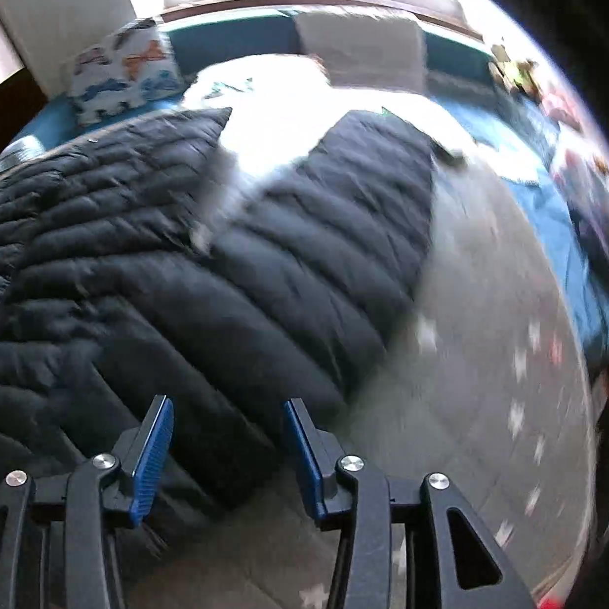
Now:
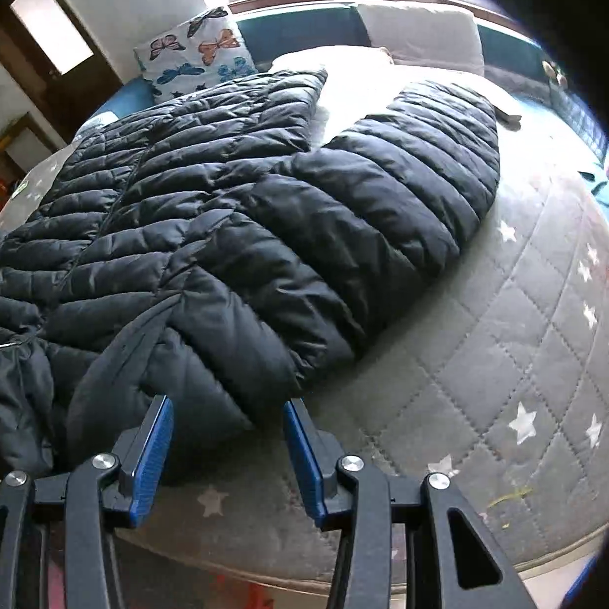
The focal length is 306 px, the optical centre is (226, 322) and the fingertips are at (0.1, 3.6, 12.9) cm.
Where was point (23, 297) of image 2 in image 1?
out of view
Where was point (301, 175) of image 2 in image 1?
[164, 296]
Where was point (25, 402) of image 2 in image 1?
out of view
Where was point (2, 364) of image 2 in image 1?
out of view
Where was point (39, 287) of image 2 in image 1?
out of view
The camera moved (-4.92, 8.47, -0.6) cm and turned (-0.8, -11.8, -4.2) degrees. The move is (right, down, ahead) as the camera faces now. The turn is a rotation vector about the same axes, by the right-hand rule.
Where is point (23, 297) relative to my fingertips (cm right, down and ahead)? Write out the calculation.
Match in image 1: out of view, so can't triangulate
Estimated depth ≈ 27.1 cm
Right of the camera ≈ -21.3 cm
Down from the camera ≈ -2.7 cm
Offset = (right, down, depth) - fingertips = (-21.3, -2.7, 27.1) - (0.1, 3.6, 12.9) = (-21.4, -6.3, 14.2) cm
Between the fingers? no
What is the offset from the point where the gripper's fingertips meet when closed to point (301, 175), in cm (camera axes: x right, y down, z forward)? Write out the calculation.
Match in image 1: (164, 296)
Lens distortion: too large to triangulate
Estimated depth ≈ 17.8 cm
Right of the camera ≈ 4.9 cm
Down from the camera ≈ -9.6 cm
Offset = (right, down, depth) - fingertips = (4.9, -9.6, 17.8) - (0.1, 3.6, 12.9) = (4.8, -13.2, 4.9) cm
Between the fingers? no
